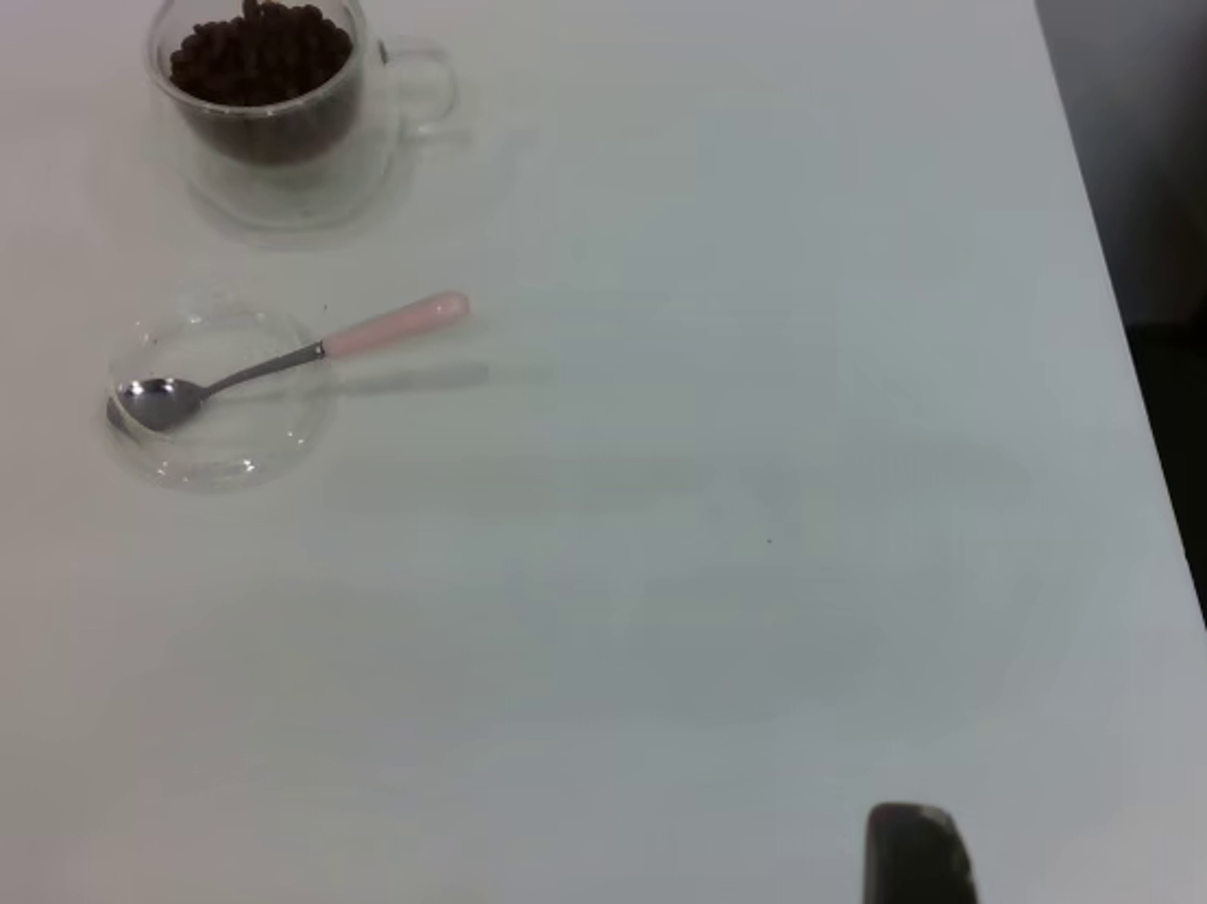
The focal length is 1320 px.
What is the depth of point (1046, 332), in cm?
58.0
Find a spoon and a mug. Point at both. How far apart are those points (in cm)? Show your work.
Spoon: pixel (157, 404), depth ≈ 54.0 cm
Mug: pixel (301, 162), depth ≈ 56.3 cm
Difference in the image plane ≈ 11.6 cm
Depth difference = 56.3 - 54.0 = 2.3 cm
Straight-line distance = sqrt(difference in the image plane^2 + depth difference^2) = sqrt(11.6^2 + 2.3^2) = 11.8 cm
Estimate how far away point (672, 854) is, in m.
0.46
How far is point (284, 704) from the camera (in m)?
0.48
